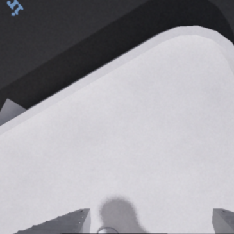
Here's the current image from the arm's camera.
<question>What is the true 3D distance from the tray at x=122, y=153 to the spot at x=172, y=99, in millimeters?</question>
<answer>61 millimetres.</answer>
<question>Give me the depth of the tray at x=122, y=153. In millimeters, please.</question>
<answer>246 millimetres.</answer>
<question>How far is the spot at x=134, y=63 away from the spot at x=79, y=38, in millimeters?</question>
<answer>47 millimetres.</answer>
